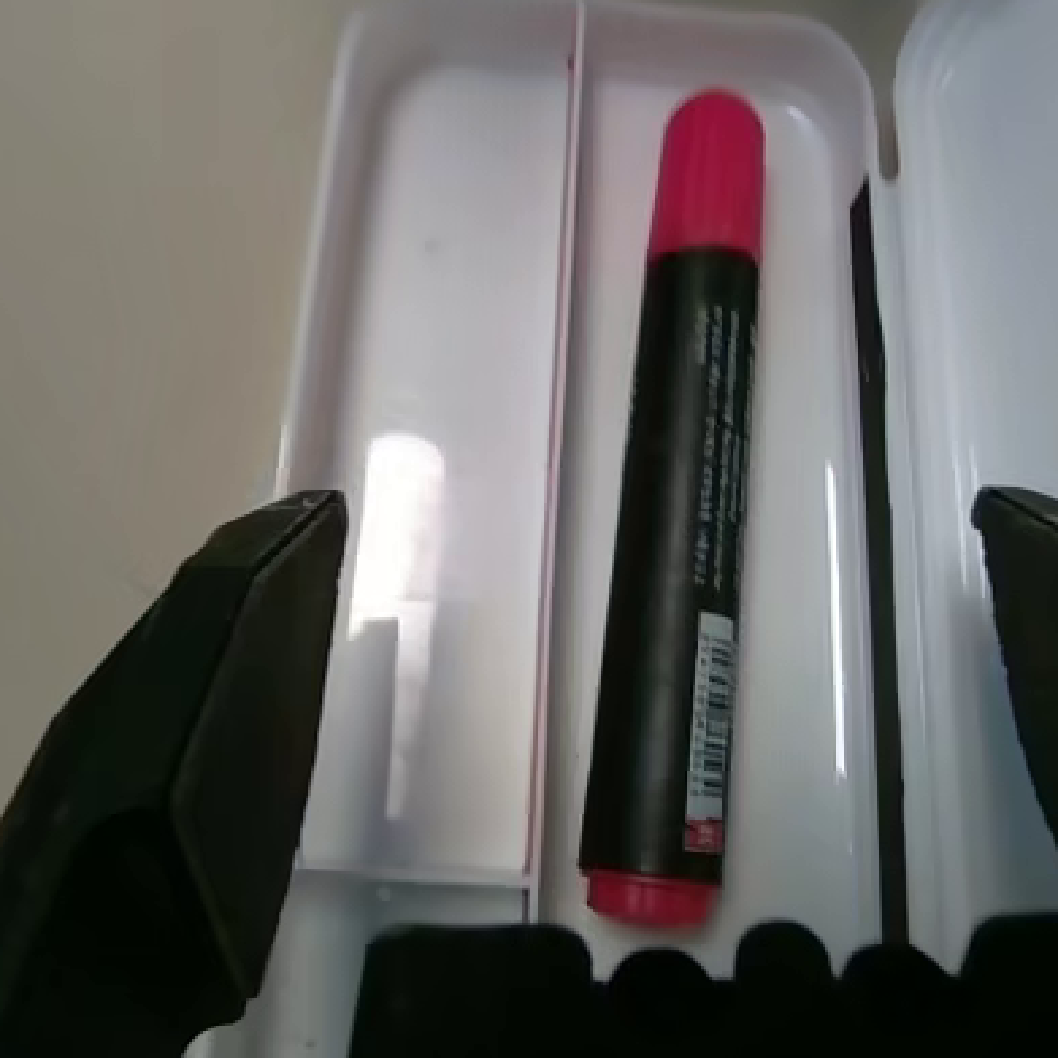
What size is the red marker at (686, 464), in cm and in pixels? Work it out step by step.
Physical span ≈ 12.5 cm
Endpoints: (645, 923), (721, 93)
Span in pixels = √((721 - 645)² + (923 - 93)²) = 833 px
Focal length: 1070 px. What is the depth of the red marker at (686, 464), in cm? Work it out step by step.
Depth = focal length × physical span / span in pixels = 1070 × 12.5 / 833 = 16.1 cm
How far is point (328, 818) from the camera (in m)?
0.14
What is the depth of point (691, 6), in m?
0.19
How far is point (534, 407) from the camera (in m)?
0.16
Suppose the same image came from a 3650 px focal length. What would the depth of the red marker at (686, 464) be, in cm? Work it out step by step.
Depth = focal length × physical span / span in pixels = 3650 × 12.5 / 833 = 54.8 cm
